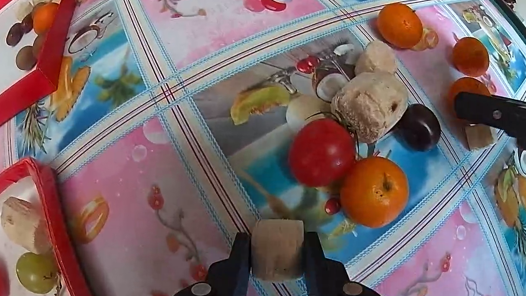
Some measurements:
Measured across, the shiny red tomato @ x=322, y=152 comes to 33 millimeters.
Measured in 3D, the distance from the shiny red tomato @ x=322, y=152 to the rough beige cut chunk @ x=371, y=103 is 35 millimeters.
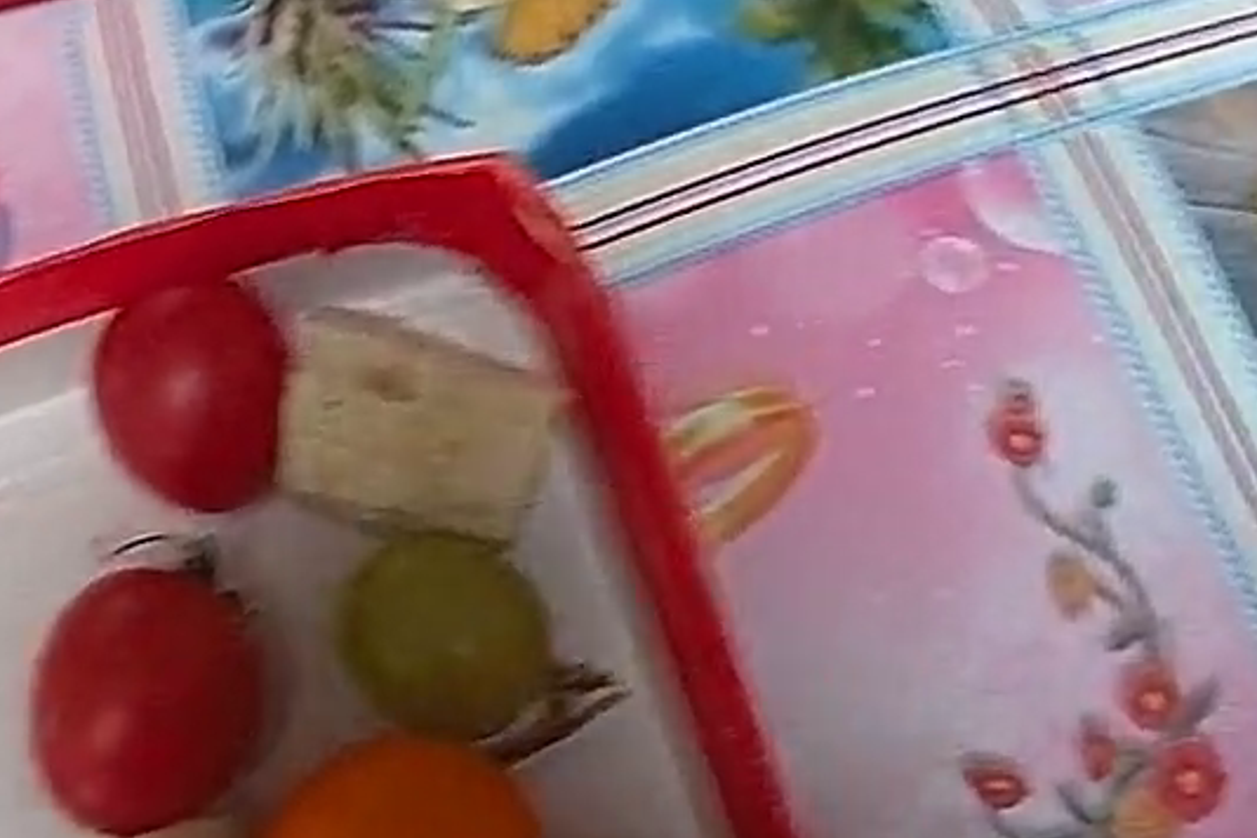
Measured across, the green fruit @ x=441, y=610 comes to 26 millimeters.
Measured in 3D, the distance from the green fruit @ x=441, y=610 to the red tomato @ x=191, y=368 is 47 millimeters.
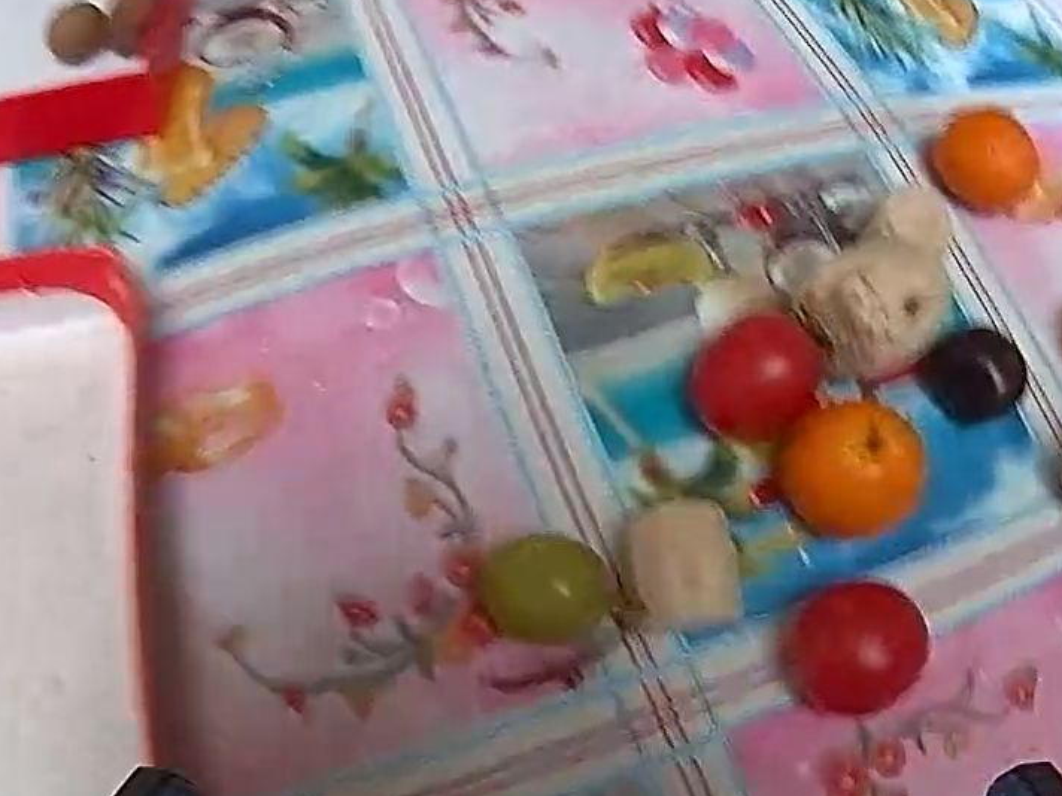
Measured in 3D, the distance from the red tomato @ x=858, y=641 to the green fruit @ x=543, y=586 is 70 millimeters.
